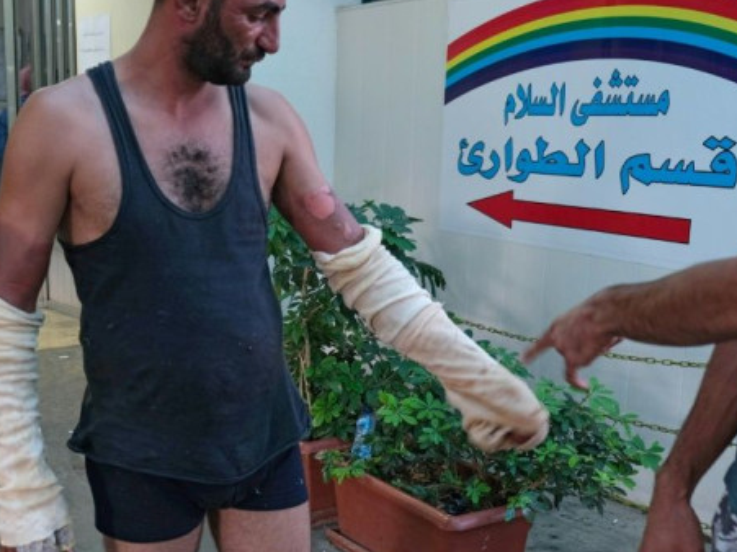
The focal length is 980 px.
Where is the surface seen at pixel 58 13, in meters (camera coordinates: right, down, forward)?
(-2.04, -1.72, 6.44)

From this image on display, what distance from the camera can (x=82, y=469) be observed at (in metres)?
4.11

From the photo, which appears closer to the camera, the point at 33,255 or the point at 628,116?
the point at 33,255

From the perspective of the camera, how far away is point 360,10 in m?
5.28

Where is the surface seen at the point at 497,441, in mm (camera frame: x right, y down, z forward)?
(265, 341, 2018)

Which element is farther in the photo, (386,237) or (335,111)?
(335,111)

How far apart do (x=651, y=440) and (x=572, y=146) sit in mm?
1225

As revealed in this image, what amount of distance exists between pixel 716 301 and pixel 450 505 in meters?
2.03

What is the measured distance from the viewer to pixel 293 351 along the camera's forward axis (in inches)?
146

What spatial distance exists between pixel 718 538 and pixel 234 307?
37.0 inches

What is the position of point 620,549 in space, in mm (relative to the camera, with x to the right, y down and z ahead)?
(912, 993, 3559)

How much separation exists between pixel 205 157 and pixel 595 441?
1.80 m

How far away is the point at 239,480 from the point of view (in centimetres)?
186

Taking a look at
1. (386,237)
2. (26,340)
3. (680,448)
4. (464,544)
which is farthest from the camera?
(386,237)

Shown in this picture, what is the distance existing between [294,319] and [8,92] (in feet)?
12.8

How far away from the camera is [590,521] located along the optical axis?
12.5ft

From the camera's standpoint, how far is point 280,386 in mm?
1976

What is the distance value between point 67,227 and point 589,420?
1929 mm

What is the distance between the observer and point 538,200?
13.8ft

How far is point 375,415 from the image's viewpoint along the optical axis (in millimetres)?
3484

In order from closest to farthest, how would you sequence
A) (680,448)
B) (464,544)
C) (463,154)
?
(680,448) → (464,544) → (463,154)

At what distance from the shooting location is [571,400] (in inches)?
128

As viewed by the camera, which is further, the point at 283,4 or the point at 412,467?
the point at 412,467
